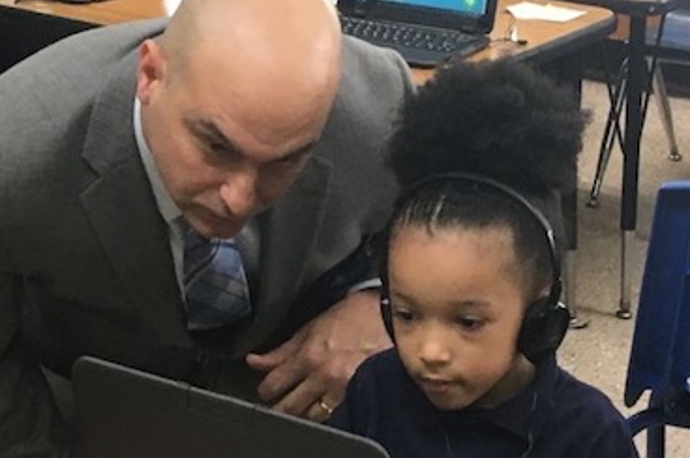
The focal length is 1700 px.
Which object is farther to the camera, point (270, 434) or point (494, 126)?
point (494, 126)

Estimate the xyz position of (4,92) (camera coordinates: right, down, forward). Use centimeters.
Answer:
(-38, -15, 188)

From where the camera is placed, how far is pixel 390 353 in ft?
5.69

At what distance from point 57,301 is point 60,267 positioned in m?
0.11

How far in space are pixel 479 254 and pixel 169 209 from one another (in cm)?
39

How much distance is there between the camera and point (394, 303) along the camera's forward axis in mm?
1650

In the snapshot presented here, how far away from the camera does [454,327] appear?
5.31ft

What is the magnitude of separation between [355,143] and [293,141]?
1.17ft

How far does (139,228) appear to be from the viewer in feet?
6.14

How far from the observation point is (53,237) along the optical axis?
187cm

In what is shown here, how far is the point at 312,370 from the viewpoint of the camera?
1997 millimetres

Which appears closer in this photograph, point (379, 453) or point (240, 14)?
point (379, 453)

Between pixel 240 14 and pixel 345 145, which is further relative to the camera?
pixel 345 145

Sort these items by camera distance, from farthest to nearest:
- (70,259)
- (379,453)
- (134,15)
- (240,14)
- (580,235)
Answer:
(580,235) > (134,15) > (70,259) > (240,14) > (379,453)

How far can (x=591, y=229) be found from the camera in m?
4.38

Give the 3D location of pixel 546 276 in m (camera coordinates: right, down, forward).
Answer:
(0.20, 0.05, 1.66)

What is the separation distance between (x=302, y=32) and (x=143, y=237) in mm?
377

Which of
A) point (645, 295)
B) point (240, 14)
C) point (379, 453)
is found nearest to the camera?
point (379, 453)

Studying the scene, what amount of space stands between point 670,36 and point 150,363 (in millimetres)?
2834

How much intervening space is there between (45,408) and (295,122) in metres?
0.64

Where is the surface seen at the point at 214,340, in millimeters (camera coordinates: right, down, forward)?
(-157, 134, 2040)

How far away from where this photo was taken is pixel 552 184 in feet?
5.51

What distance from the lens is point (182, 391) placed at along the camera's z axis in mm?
1250
